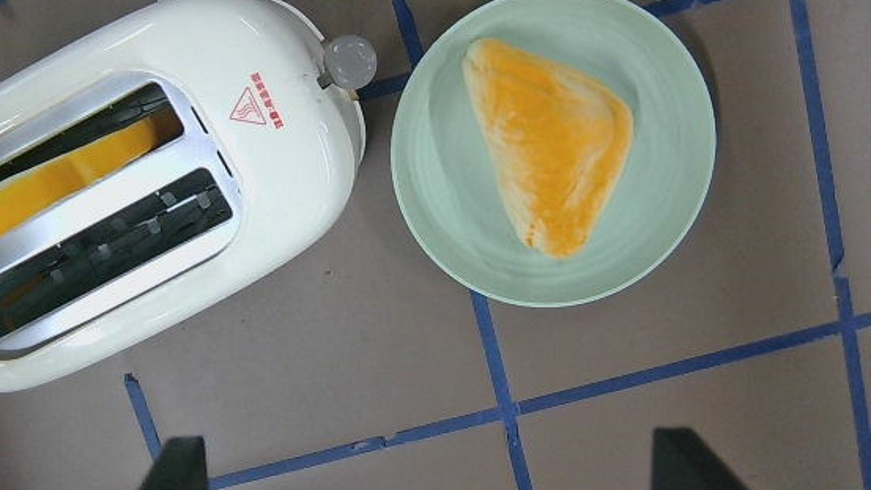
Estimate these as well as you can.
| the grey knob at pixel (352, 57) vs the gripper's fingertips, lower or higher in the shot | higher |
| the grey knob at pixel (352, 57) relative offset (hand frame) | 2.1 centimetres to the left; 9.9 centimetres up; 17.6 centimetres forward |
